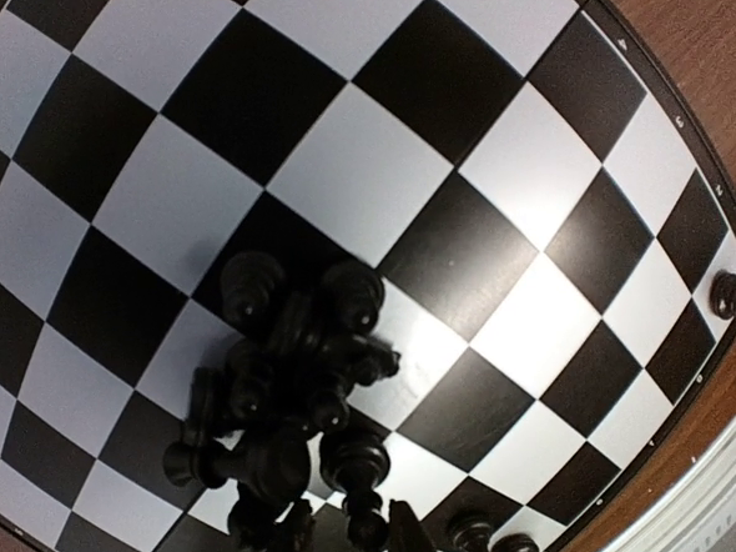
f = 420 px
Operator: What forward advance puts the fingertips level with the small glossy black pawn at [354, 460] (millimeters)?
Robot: Ignoring sideways offset, the small glossy black pawn at [354, 460] is ahead of the fingertips along the approach axis by 15 millimetres.
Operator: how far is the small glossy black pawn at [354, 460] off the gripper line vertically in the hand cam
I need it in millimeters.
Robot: On the wrist cam picture, the small glossy black pawn at [354, 460] is away from where the fingers aim, vertically, by 6 millimetres up.
